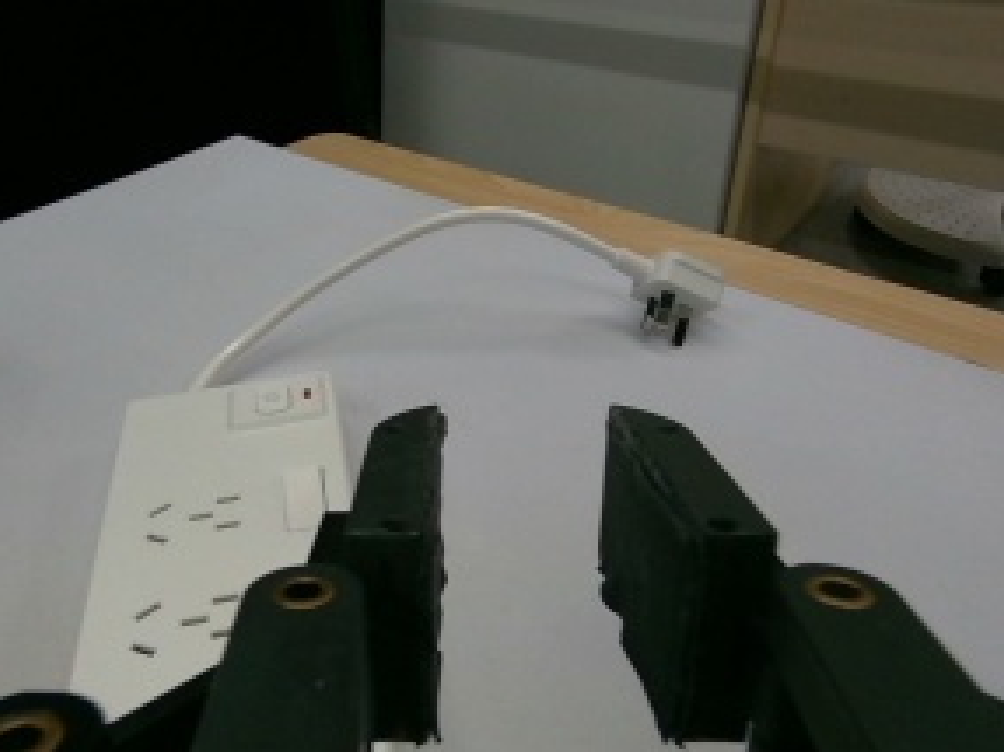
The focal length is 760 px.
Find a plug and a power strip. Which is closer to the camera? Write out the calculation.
Plug: at (676, 281), depth ≈ 35.1 cm
Power strip: at (229, 470), depth ≈ 27.4 cm
Compare the depths: 27.4 < 35.1
Closer: power strip
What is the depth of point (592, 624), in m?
0.245
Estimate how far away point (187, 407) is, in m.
0.305
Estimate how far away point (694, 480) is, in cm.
8.4
